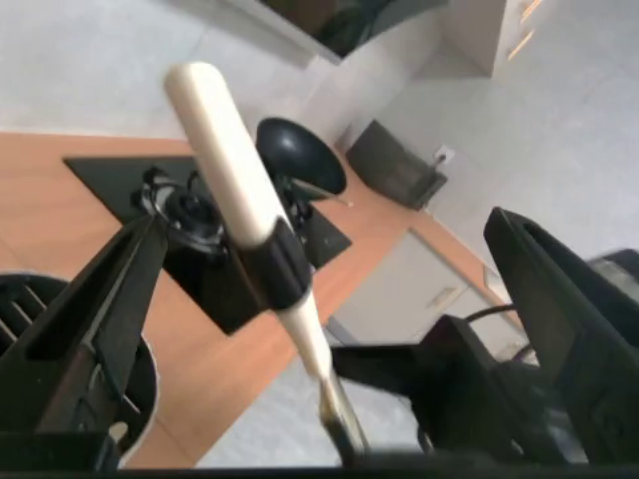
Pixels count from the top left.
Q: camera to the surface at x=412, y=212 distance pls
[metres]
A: 1.873 m.
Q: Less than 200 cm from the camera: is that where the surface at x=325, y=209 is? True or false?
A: True.
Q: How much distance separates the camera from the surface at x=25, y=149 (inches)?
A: 25.4 in.
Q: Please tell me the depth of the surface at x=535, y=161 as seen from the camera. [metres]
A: 1.836 m.
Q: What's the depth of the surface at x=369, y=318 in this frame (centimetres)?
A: 188.6 cm.
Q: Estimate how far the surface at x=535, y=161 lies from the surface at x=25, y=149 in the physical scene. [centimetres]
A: 180.7 cm.
